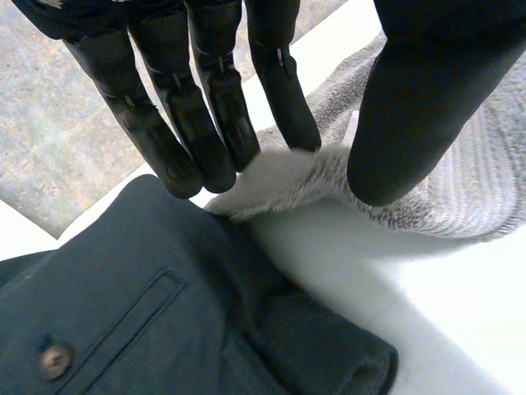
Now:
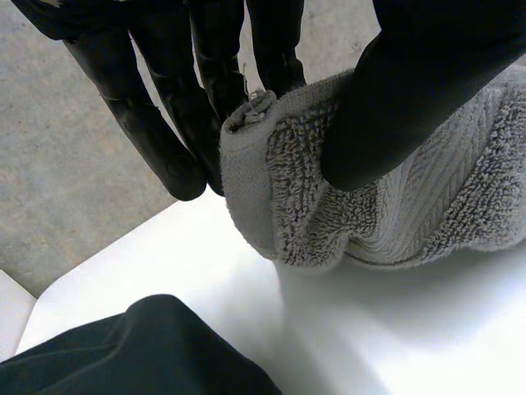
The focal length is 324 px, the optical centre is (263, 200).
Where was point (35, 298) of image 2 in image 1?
[56, 239]
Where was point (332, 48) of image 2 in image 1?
out of view
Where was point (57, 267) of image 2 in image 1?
[71, 211]
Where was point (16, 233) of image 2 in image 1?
[27, 179]
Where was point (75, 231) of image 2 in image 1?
[82, 174]
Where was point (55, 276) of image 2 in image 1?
[71, 218]
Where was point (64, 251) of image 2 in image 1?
[75, 194]
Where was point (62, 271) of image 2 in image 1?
[77, 214]
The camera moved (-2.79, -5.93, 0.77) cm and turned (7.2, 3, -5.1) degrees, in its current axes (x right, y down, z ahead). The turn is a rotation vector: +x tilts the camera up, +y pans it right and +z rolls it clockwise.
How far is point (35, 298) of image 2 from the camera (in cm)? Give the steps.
Match in image 1: (56, 239)
Lens distortion: small
With the camera's turn undone = (56, 239) rotated by (-7.2, -3, 5.1) degrees = (22, 263)
Shift in y = 263 − 298 = -35 px
Pixels from centre = 263 − 200 = 63 px
Depth = (focal length × move down − pixels from centre × move ahead) ÷ shift = (324 × (-5.93) − 63 × 0.77) ÷ (-35) = (-1921.32 − 48.51) ÷ (-35) = -1969.83 ÷ (-35) = 56.3 cm
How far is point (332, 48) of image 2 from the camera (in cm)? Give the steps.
Match in image 1: out of view, so can't triangulate
Depth ≈ 61.9 cm
